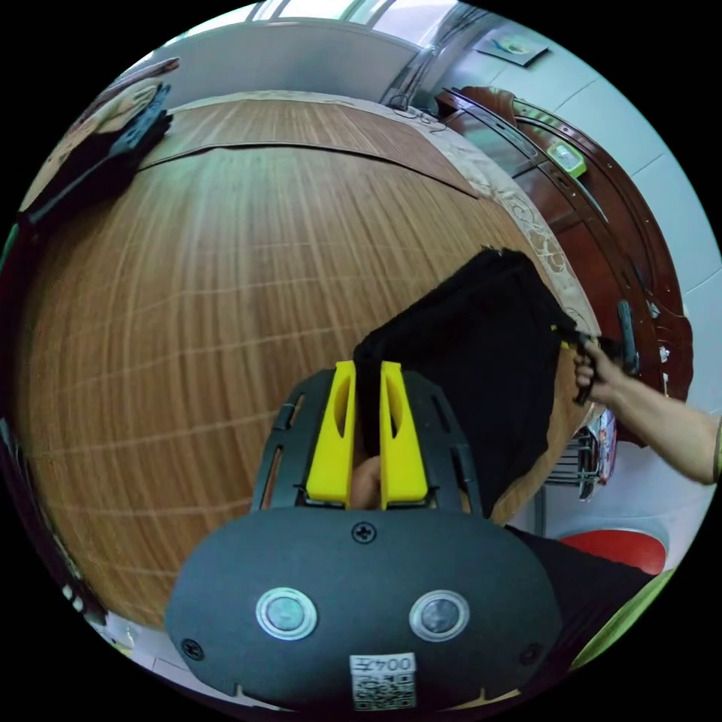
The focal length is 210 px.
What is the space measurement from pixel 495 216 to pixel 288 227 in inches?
26.61

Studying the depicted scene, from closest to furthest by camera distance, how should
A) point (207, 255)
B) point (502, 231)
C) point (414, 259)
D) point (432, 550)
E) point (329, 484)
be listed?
1. point (432, 550)
2. point (329, 484)
3. point (207, 255)
4. point (414, 259)
5. point (502, 231)

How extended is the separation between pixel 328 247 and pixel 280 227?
70 mm

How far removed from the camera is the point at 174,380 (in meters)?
0.148

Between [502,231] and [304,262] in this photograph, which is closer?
[304,262]

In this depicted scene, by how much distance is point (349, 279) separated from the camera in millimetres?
242

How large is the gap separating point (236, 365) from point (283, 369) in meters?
0.045

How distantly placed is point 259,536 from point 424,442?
6.5cm

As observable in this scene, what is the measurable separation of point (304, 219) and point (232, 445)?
0.284m

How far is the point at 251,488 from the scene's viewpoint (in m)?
0.153

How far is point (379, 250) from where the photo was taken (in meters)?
0.272

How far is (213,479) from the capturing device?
0.465 feet

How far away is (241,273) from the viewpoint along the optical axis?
0.196m

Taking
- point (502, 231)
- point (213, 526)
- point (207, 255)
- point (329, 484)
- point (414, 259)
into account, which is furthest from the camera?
point (502, 231)

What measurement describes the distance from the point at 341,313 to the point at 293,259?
89 millimetres

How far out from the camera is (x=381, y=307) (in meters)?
0.247

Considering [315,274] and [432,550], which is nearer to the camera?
[432,550]

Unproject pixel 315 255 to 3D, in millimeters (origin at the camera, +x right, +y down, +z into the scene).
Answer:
(-58, -138, 234)

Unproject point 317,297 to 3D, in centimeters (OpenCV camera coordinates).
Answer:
(-5.1, -7.7, 22.1)

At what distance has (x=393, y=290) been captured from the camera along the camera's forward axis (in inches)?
10.30

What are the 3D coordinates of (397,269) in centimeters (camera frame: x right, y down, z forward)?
(4.7, -13.7, 27.4)

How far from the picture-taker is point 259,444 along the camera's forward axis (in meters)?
0.166

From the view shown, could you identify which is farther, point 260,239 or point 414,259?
point 414,259
